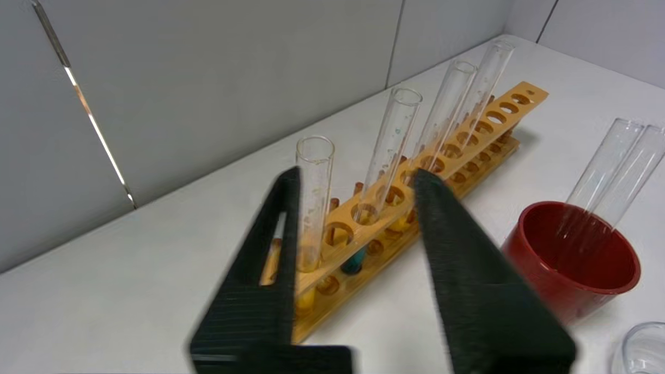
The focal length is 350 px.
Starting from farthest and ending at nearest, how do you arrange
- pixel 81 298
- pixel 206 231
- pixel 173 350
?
pixel 206 231
pixel 81 298
pixel 173 350

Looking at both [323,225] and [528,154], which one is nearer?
[323,225]

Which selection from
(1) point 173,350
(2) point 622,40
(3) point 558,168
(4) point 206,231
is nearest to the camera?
(1) point 173,350

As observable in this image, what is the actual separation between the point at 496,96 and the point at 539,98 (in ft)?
0.585

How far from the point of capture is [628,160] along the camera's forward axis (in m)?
0.255

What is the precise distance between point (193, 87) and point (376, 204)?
221mm

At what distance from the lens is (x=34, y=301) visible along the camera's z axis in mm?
290

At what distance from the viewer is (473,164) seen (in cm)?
43.3

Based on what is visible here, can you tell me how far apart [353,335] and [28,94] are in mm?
311

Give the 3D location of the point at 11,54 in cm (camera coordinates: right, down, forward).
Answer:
(-22.1, -9.1, 23.7)

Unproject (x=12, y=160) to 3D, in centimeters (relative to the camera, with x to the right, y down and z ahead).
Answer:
(-25.2, -2.1, 27.1)

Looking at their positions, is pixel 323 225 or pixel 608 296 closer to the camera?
pixel 323 225

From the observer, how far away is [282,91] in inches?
16.72

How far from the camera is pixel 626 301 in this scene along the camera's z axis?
0.326 metres

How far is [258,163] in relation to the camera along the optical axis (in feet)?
1.398

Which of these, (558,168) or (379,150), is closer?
(379,150)

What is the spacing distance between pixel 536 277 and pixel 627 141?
0.119 meters

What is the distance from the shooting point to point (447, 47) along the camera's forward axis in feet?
2.083

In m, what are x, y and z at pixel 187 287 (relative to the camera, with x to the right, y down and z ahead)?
(-0.129, 0.089, 0.308)

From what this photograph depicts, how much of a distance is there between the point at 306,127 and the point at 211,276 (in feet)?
0.803

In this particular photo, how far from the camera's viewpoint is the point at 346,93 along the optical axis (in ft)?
1.671

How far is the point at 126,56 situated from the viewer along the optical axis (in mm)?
287

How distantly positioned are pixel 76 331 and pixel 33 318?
0.040 meters
